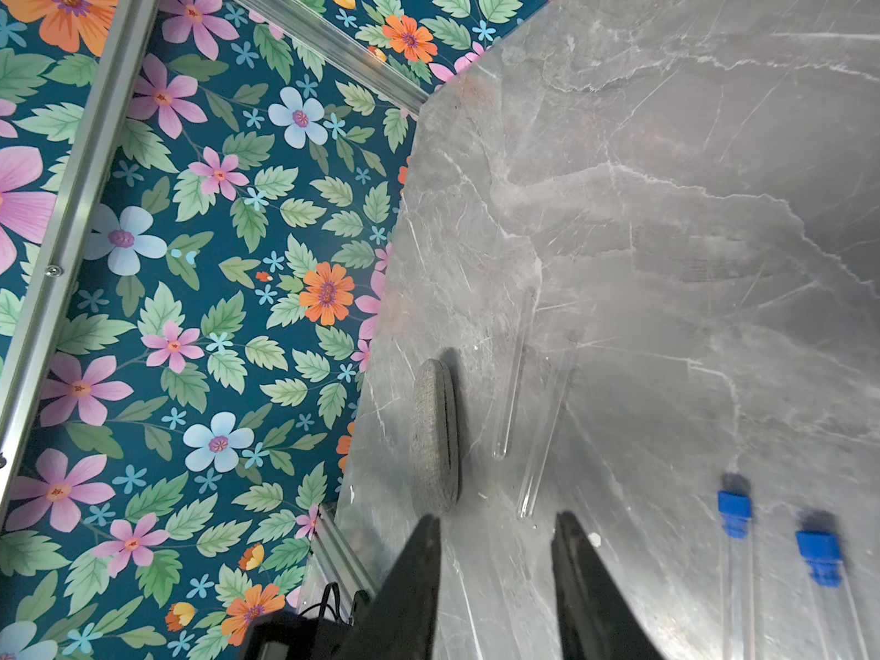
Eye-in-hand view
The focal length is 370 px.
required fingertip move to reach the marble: right by 16.2 cm; up by 6.2 cm; forward by 21.0 cm
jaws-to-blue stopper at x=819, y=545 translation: right by 15.6 cm; down by 7.8 cm; forward by 5.1 cm
